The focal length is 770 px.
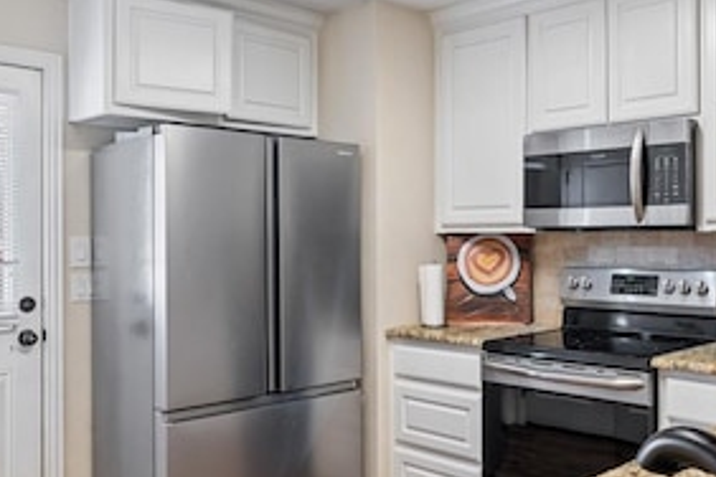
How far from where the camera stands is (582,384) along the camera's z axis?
259 cm

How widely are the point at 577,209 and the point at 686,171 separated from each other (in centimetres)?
47

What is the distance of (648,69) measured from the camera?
8.97 ft

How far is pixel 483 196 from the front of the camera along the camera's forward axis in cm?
334

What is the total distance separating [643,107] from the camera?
274cm

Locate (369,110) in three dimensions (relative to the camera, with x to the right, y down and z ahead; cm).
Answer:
(7, -57, 346)

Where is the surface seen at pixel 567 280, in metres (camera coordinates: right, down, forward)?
(0.93, 0.18, 3.27)

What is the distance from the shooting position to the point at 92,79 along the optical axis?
3152mm

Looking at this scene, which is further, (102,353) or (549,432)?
(102,353)

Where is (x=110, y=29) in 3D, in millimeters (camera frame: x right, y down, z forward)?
(-904, -787, 3088)

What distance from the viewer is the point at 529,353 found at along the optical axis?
9.21 ft

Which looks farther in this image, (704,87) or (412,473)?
(412,473)

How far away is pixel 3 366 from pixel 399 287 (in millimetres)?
1600

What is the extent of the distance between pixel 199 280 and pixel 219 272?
0.08m

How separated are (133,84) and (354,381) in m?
1.50

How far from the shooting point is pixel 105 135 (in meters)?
3.46

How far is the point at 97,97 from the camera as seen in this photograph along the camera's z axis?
3.12 metres

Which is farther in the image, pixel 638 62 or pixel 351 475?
pixel 351 475

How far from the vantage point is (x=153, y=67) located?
3.16m

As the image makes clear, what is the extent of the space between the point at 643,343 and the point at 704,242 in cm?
47

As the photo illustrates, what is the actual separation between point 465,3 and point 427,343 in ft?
4.97
